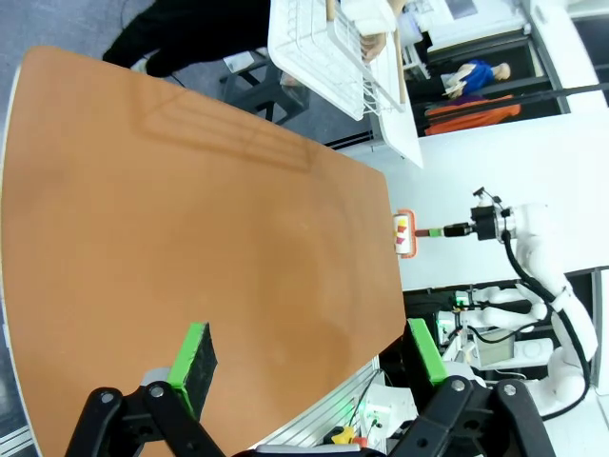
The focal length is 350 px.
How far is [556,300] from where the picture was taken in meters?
0.647

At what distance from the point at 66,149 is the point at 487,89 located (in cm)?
324.5

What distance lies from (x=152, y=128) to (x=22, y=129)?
7.63 inches

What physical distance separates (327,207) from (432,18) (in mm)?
2444

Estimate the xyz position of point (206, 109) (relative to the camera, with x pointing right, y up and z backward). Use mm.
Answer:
(-163, 207, -539)

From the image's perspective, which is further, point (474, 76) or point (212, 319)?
point (474, 76)

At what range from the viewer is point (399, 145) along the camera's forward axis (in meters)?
1.274

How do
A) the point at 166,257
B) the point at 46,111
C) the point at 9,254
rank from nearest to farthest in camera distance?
the point at 9,254, the point at 46,111, the point at 166,257

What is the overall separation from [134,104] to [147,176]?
10.8 centimetres

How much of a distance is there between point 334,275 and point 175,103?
0.521 meters

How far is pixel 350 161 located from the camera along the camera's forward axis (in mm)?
1019

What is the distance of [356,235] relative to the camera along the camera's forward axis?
952 mm

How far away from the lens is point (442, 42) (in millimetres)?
2981

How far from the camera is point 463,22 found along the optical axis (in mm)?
2812

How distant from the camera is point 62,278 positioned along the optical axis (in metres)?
0.308

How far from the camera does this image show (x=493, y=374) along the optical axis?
3182mm

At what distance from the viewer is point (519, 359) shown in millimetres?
3159

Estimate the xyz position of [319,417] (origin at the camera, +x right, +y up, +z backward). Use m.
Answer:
(0.040, -0.486, -0.826)

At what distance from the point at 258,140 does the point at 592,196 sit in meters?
1.846

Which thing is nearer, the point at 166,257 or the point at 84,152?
the point at 84,152

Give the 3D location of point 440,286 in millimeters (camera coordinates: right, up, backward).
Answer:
(763, -295, -1824)

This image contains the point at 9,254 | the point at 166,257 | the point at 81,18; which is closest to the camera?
the point at 9,254

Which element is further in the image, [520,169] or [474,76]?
[474,76]
